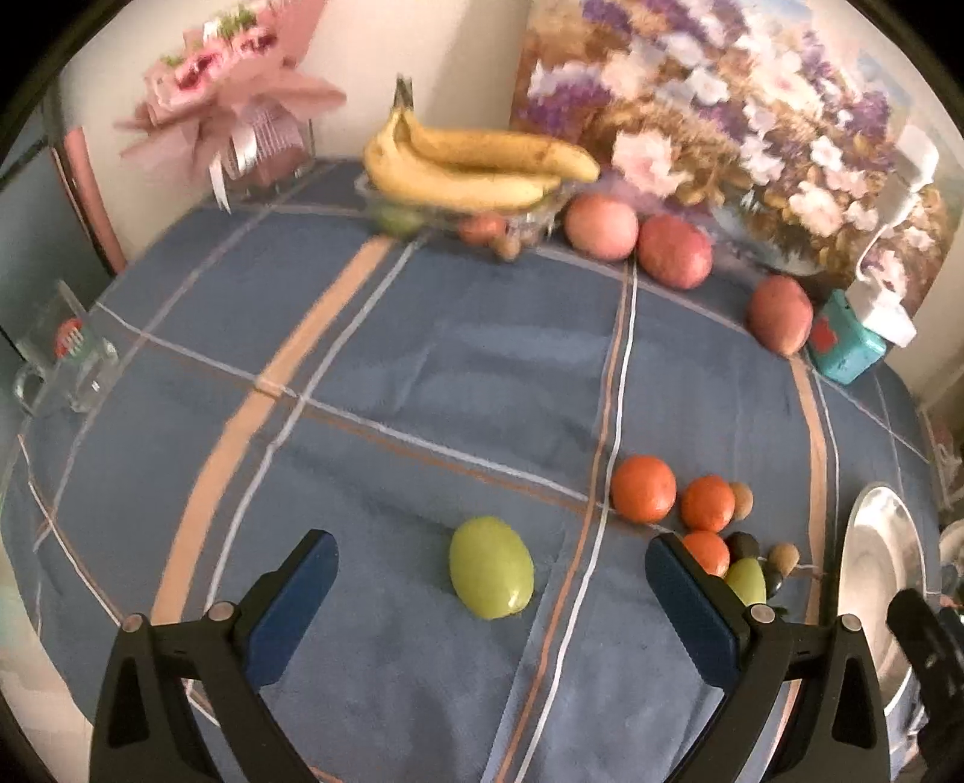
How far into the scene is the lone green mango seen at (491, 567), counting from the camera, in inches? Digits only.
5.9
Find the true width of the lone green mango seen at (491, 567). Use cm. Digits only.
3.8
